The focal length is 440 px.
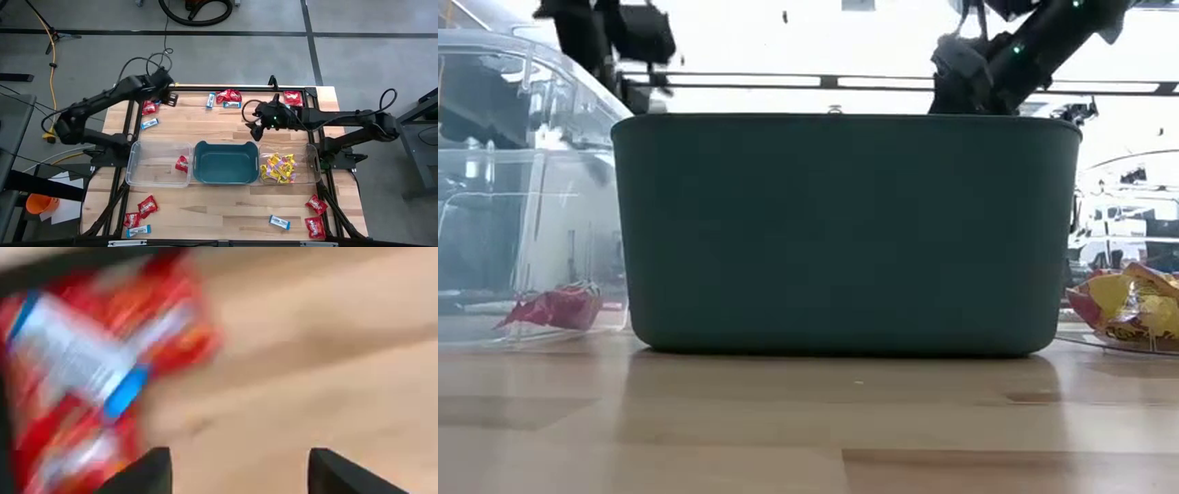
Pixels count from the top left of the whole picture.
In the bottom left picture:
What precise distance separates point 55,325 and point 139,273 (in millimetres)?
63

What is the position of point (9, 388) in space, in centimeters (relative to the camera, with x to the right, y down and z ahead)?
(-13.6, 1.1, 28.0)

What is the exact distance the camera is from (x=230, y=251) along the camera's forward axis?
11.46 inches

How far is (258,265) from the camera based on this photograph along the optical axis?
28.8cm

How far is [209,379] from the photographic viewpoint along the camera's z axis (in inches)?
10.98

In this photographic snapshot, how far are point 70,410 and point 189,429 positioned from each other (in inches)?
2.91

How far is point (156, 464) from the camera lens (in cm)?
9.1

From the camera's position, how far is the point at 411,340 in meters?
0.274

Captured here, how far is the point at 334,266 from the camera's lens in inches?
11.20

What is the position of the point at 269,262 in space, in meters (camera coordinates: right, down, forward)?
(0.032, -0.069, 0.288)

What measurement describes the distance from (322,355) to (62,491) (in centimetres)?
18.0

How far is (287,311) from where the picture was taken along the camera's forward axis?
282mm

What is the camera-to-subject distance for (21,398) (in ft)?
0.919

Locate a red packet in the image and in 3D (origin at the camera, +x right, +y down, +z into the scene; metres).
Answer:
[79, 448], at (-0.084, 0.047, 0.261)

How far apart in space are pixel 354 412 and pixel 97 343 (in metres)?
0.161

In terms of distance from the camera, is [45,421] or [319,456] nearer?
[319,456]

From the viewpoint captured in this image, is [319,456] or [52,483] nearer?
[319,456]

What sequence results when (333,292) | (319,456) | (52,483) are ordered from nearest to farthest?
(319,456), (52,483), (333,292)
